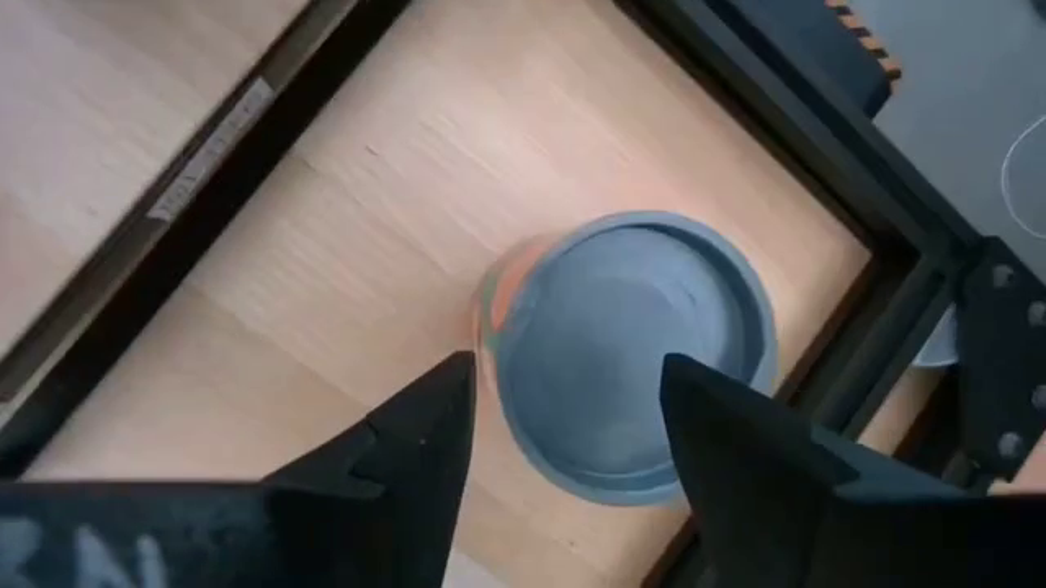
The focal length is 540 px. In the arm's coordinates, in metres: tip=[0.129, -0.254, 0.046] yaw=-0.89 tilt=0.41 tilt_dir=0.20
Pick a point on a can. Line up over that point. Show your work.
Can: at (636, 347)
Spot straight below the gripper: (566, 382)
Error right in the image ≈ 0.016 m
Error up in the image ≈ 0.007 m
Image right, in the arm's axes = (cos(yaw), sin(yaw)) = (cos(-0.89), sin(-0.89)) = (0.629, -0.777)
Image up, in the arm's axes = (-sin(yaw), cos(yaw)) = (0.777, 0.629)
Move = error right * image right + error up * image up = 0.016 * (0.629, -0.777) + 0.007 * (0.777, 0.629) = (0.016, -0.008) m
Target = tip + move = (0.129, -0.254) + (0.016, -0.008) = (0.145, -0.262) m
Distance to move = sqrt(0.016^2 + (-0.008)^2) = 0.018 m
Lined up already (within 0.02 m)? 0.018 < 0.02, so yes
